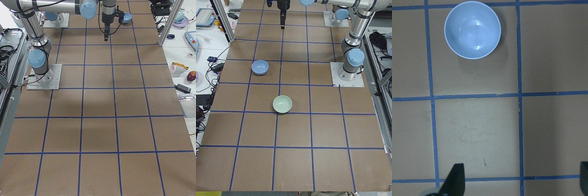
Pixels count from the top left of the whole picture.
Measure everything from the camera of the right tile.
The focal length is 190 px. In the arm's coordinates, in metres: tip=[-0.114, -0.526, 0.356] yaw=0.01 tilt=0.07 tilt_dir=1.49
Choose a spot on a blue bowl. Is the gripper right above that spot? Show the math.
Blue bowl: pixel (473, 29)
Where the gripper would land: (511, 113)
Gap right in the picture ≈ -0.096 m
Gap up in the picture ≈ 0.224 m
Picture right, in the arm's axes = (cos(yaw), sin(yaw)) = (cos(0.01), sin(0.01)) = (1.000, 0.010)
Picture up, in the arm's axes = (-sin(yaw), cos(yaw)) = (-0.010, 1.000)
Move = gap right * picture right + gap up * picture up = -0.096 * (1.000, 0.010) + 0.224 * (-0.010, 1.000) = (-0.098, 0.223) m
Target = tip + move = (-0.114, -0.526) + (-0.098, 0.223) = (-0.212, -0.303) m
Distance to move = sqrt((-0.098)^2 + 0.223^2) = 0.244 m
Lined up (within 0.02 m)? 0.244 >= 0.02, so no
